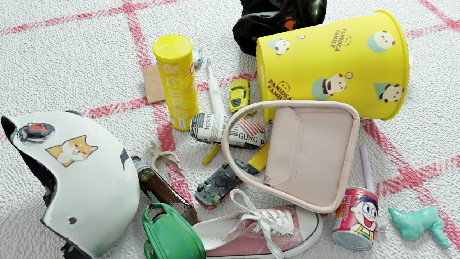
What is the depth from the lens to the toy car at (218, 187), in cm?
63.0
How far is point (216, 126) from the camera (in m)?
0.66
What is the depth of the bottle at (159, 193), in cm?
60.8
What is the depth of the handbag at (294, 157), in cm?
59.5
